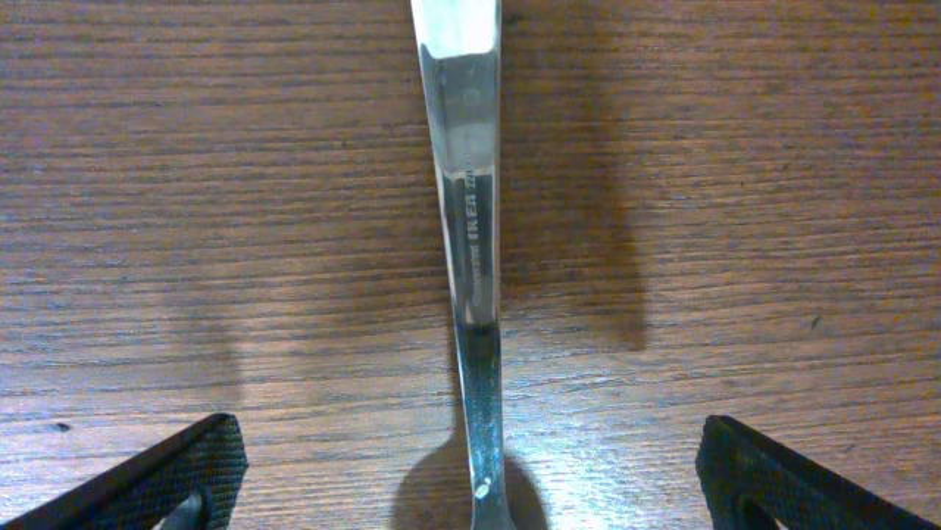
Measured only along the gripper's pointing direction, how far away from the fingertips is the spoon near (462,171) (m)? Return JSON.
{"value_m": 0.029}
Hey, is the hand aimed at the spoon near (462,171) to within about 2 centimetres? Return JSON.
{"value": false}
